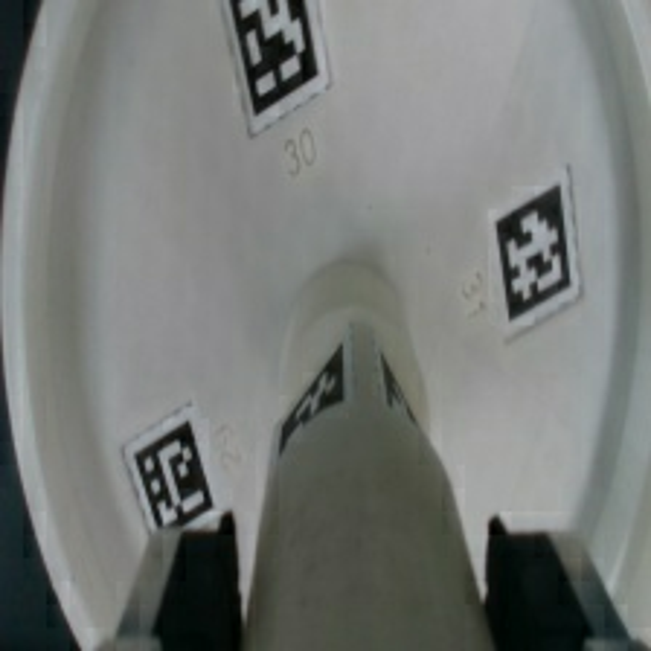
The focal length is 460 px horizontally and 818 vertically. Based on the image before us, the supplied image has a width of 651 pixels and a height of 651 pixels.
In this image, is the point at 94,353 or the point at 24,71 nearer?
the point at 24,71

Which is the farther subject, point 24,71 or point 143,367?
point 143,367

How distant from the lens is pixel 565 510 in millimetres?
165

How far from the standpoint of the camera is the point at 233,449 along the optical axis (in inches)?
6.22

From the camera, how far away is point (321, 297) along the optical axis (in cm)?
14.3

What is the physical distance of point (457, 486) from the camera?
163mm

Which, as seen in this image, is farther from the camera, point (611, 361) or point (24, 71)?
point (611, 361)

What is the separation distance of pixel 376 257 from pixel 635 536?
103 mm

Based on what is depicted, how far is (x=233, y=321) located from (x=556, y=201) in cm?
10.5

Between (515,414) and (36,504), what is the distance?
0.518 feet

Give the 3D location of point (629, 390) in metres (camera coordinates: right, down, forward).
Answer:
(0.100, 0.013, 0.154)

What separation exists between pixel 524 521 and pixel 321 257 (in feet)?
0.30

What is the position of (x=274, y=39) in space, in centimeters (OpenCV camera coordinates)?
(-1.6, -4.6, 13.4)

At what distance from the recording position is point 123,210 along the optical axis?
5.61 inches

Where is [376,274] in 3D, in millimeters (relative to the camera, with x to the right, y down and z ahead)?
(15, -8, 147)

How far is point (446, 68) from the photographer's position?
0.14 metres

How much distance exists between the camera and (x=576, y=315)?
0.497ft

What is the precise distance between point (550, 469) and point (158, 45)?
15.0 cm

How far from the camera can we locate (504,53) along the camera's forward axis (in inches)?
5.35

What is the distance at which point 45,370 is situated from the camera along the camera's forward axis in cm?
14.5

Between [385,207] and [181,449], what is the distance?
0.08m
